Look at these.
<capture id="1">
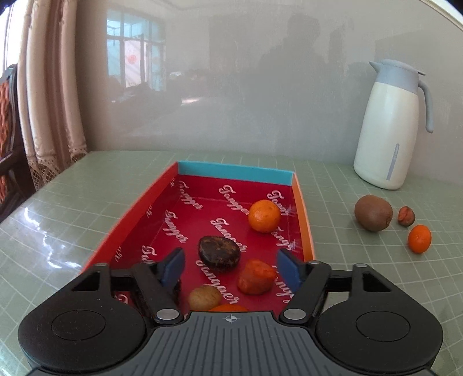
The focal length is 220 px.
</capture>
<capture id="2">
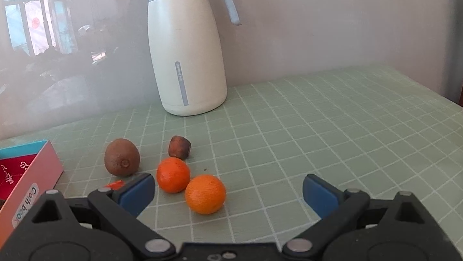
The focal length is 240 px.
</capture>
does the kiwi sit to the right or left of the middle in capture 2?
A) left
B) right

A)

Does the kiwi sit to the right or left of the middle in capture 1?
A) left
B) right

B)

